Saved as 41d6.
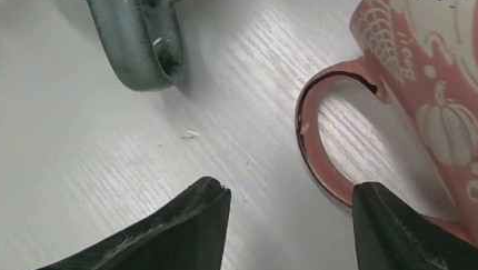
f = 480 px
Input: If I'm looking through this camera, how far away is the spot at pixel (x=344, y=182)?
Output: Approximately 19.6 cm.
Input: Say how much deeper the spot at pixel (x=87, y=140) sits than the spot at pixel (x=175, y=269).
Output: Approximately 12.7 cm.
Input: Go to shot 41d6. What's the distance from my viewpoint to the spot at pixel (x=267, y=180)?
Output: Approximately 20.4 cm.
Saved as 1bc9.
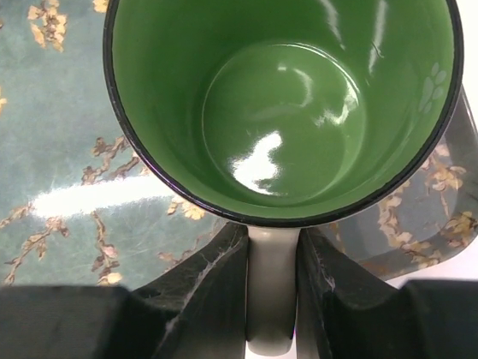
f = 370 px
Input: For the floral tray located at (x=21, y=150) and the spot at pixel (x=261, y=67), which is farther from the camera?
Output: The floral tray located at (x=21, y=150).
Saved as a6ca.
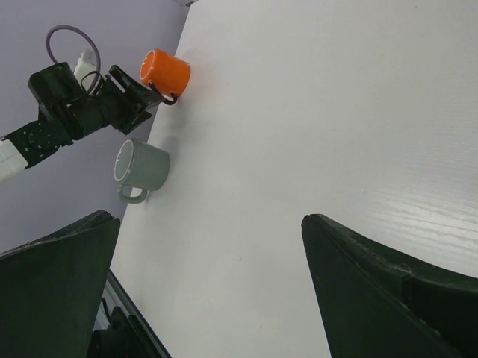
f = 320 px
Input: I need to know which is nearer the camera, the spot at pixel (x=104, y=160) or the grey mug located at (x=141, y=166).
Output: The grey mug located at (x=141, y=166).
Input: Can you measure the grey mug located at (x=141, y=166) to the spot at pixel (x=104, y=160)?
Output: Approximately 23.4 cm.
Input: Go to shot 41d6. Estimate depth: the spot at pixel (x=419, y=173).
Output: Approximately 19.3 cm.
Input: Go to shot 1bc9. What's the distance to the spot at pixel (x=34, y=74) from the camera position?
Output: Approximately 22.3 cm.
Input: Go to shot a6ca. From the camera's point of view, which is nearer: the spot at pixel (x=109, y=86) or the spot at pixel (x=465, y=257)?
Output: The spot at pixel (x=465, y=257).
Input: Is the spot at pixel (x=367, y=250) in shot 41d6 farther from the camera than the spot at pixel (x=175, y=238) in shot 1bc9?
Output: No.
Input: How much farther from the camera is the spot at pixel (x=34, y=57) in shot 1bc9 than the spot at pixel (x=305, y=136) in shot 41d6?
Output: 3.3 cm.
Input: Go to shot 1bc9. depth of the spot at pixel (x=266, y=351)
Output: Approximately 11.6 cm.
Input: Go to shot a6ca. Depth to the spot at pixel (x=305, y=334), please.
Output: Approximately 33.9 cm.
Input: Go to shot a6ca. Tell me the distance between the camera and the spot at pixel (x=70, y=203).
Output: Approximately 76.7 cm.
